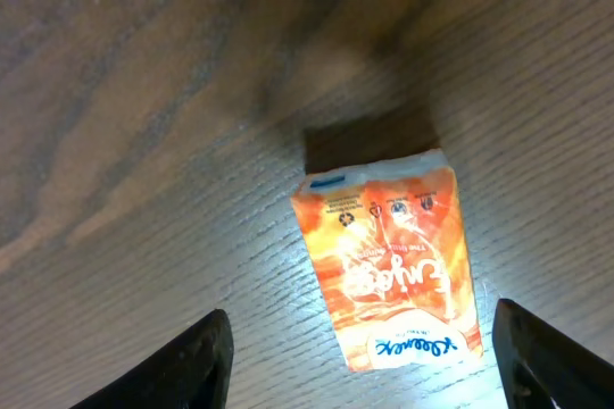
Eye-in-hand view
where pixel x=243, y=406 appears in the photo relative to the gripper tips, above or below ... Below.
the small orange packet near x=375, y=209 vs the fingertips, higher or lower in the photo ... Higher.
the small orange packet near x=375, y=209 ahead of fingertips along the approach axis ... 2.7 centimetres.
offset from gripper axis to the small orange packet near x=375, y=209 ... 0.6 centimetres right; 2.4 centimetres up.
